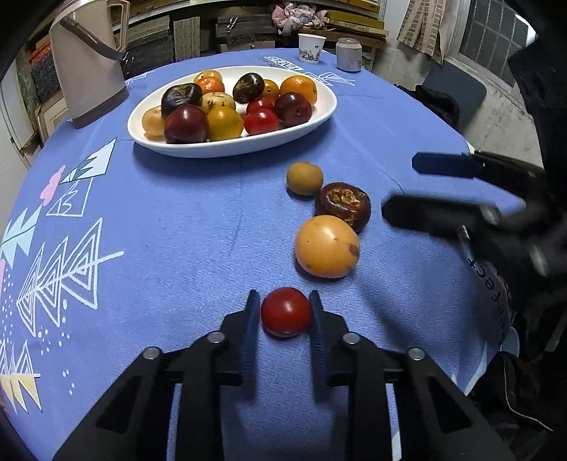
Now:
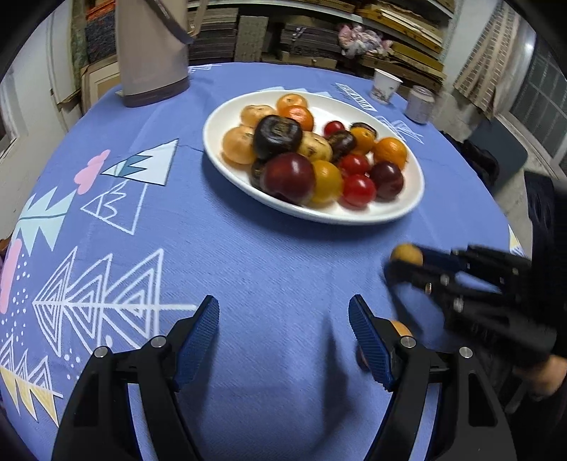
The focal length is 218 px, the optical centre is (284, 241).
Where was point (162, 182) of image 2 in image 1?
[103, 171]
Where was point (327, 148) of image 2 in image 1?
[226, 98]
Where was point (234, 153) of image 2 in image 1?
[150, 127]
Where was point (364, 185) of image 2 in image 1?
[264, 116]
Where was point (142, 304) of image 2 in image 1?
[87, 263]
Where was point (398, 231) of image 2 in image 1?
[317, 152]
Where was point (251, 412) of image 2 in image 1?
[168, 342]
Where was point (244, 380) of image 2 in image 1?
[160, 308]
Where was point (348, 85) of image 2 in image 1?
[277, 56]
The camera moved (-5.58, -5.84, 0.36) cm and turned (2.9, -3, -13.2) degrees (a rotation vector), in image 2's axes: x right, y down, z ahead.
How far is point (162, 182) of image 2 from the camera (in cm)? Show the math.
In image 1: (103, 171)
Lens distortion: too large to triangulate
Estimated depth: about 19.6 cm
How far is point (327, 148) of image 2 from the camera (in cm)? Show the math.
In image 1: (226, 98)
Lens distortion: too large to triangulate
Estimated depth: about 18.9 cm
